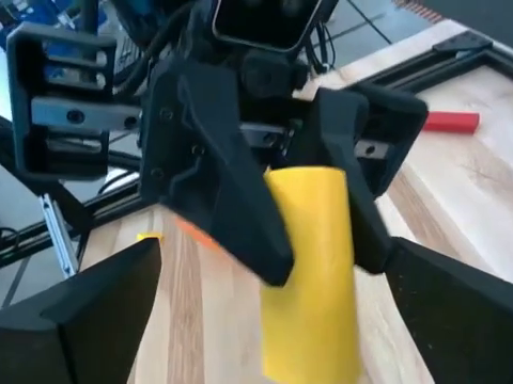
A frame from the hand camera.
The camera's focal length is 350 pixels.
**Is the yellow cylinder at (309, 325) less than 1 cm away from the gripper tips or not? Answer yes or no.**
no

